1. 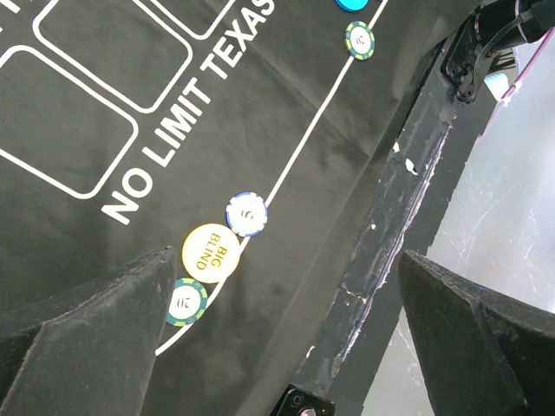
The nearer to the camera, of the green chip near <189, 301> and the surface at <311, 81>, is the green chip near <189, 301>.
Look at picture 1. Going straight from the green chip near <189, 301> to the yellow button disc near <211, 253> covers 0.043 meters.
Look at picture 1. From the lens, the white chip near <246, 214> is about 0.340 meters away.
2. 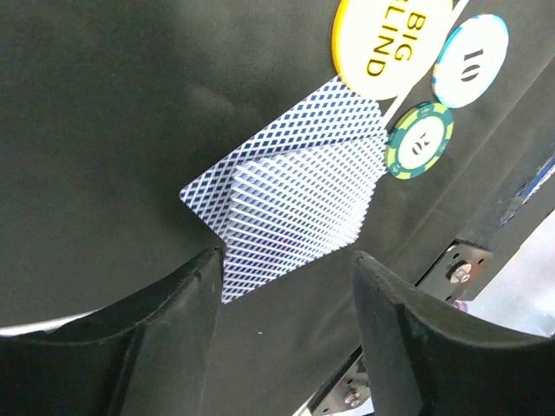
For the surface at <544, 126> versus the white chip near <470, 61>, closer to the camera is the white chip near <470, 61>.
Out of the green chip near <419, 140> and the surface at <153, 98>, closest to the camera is the surface at <153, 98>.
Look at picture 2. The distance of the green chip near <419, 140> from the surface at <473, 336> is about 0.132 meters.
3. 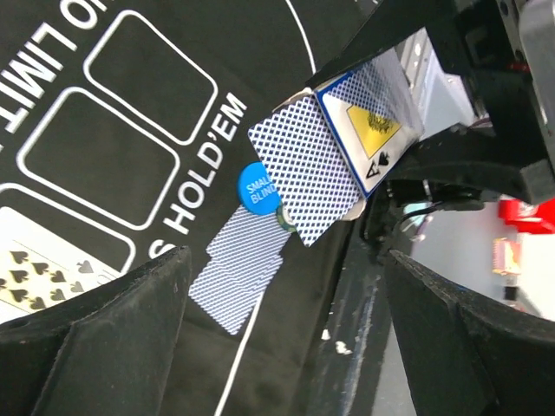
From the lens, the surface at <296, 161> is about 0.181 meters away.
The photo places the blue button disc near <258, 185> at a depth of 0.353 meters.
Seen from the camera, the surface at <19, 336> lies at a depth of 0.063 meters.
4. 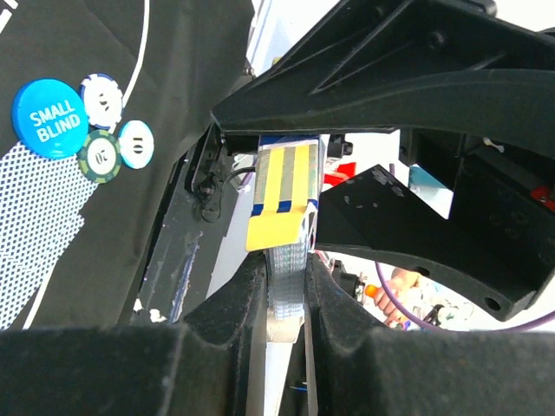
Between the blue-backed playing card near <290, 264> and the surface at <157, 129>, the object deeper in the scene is the surface at <157, 129>.
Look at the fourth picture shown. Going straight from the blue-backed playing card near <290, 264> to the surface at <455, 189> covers 0.092 meters.
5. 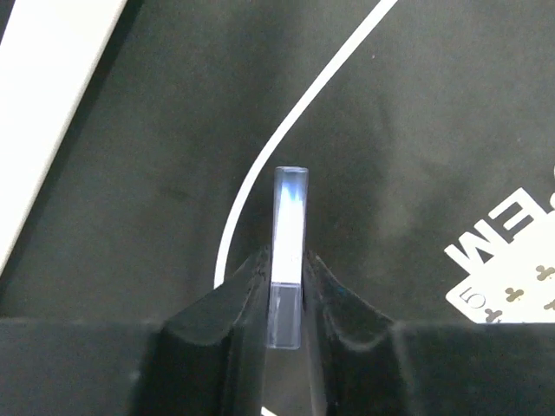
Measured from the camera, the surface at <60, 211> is 0.168 meters away.
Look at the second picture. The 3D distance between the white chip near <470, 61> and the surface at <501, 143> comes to 0.073 meters.
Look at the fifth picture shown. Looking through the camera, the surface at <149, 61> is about 0.139 meters away.
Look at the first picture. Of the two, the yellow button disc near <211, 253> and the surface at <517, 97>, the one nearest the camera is the yellow button disc near <211, 253>.
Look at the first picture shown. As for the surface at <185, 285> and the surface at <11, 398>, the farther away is the surface at <185, 285>.
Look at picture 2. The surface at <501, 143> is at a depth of 0.214 meters.
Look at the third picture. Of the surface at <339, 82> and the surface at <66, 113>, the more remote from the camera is the surface at <66, 113>.
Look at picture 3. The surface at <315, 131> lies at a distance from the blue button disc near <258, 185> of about 0.166 meters.
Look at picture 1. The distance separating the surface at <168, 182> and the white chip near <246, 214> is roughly 0.074 meters.
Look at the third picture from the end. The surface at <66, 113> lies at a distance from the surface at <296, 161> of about 0.175 meters.
